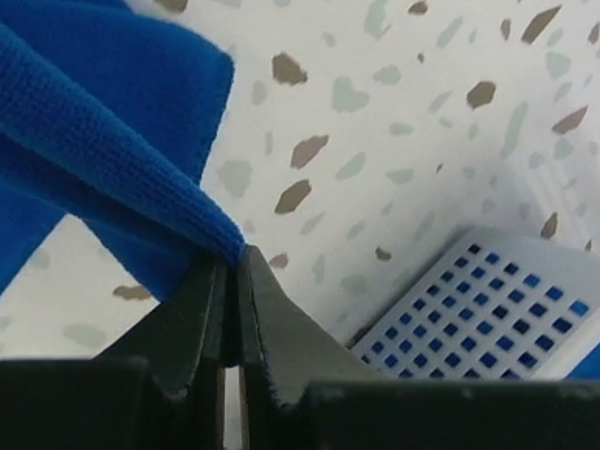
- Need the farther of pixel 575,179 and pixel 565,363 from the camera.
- pixel 575,179
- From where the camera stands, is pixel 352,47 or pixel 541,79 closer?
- pixel 352,47
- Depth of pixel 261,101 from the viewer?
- 248 millimeters
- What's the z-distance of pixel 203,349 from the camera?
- 82 millimeters
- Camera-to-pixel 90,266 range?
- 244 millimeters
